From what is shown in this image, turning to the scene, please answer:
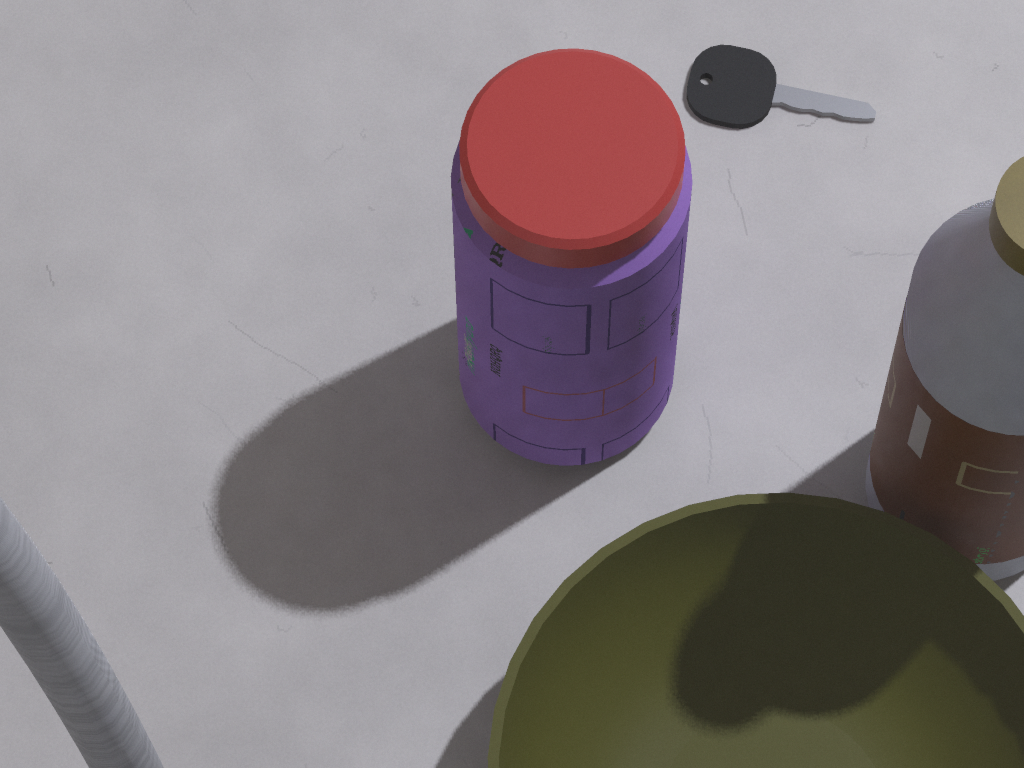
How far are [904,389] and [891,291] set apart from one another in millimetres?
118

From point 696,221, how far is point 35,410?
8.08 inches

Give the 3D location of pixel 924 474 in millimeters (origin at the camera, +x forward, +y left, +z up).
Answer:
(947, -112, -25)

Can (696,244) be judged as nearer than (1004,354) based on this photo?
No

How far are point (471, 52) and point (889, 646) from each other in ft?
0.76

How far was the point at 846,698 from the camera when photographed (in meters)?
0.98

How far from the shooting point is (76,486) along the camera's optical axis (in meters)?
1.01

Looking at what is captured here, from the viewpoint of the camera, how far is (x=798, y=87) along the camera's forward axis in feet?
3.50

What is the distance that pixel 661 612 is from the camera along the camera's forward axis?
976mm

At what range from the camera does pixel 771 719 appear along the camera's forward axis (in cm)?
98.1

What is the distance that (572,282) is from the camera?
89.9cm

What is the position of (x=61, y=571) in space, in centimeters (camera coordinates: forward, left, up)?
(100.4, 13.0, -5.4)

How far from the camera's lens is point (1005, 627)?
951 mm

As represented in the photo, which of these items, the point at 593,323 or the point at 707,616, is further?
the point at 707,616

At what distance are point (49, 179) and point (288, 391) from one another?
10.2 cm

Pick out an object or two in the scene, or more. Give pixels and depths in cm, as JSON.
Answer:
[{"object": "key", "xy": [755, 91], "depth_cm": 106.2}]

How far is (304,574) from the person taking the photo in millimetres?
1003

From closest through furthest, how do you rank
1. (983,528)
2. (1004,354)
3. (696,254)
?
(1004,354), (983,528), (696,254)
